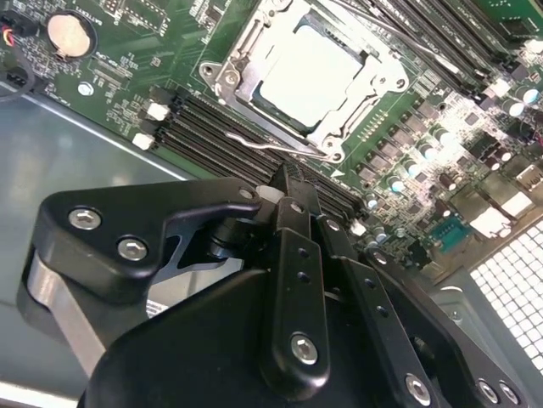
Input: the depth at the cpu cover at (243, 59)? Use m. Use a full sentence.
Output: From the viewpoint of this photo, the cpu cover at (243, 59) is 0.176 metres away.
Input: what is distance of the surface at (333, 252) to the camera
Use m. Use a full sentence.
Output: Seen from the camera, the surface at (333, 252) lies at a depth of 0.106 metres.
Input: For this image, determine the depth of the surface at (214, 200). Use m. Use a full sentence.
Output: The distance between the lens and the surface at (214, 200) is 0.100 metres.
Input: Are the camera and the surface at (71, 153) separated by more than 0.25 metres?
Output: No
